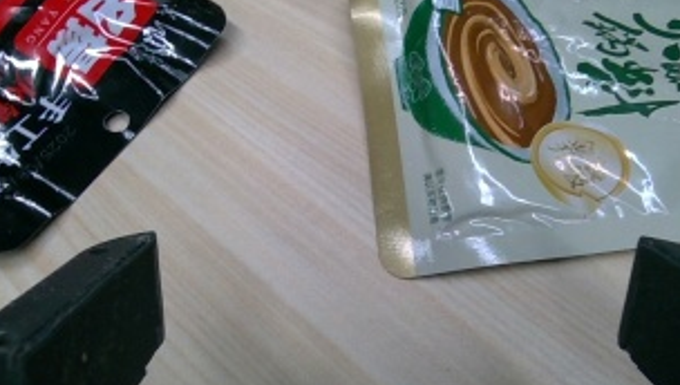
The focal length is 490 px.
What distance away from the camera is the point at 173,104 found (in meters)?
0.170

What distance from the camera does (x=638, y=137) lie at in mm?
151

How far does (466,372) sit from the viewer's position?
119 mm

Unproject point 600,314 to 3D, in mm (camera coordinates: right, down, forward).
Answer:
(69, 32, 127)

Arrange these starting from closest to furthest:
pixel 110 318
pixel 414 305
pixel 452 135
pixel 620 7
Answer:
1. pixel 110 318
2. pixel 414 305
3. pixel 452 135
4. pixel 620 7

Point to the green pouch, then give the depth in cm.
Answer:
[587, 101], 15.7 cm

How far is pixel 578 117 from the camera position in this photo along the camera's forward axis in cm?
15.4

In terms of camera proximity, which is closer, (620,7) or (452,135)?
(452,135)

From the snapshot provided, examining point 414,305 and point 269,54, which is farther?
point 269,54

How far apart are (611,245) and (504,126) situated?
46mm

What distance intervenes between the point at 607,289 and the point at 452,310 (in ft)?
0.141

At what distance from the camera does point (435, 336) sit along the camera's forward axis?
12.4 centimetres

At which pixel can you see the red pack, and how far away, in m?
[36,113], 0.159 m

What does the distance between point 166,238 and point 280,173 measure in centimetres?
3.9

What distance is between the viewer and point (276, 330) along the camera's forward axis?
12.6 centimetres

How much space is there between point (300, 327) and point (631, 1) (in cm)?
16.6

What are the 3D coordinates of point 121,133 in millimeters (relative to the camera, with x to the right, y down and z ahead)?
(-72, -19, 162)

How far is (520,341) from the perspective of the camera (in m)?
0.123

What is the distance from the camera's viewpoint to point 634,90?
15.8 centimetres
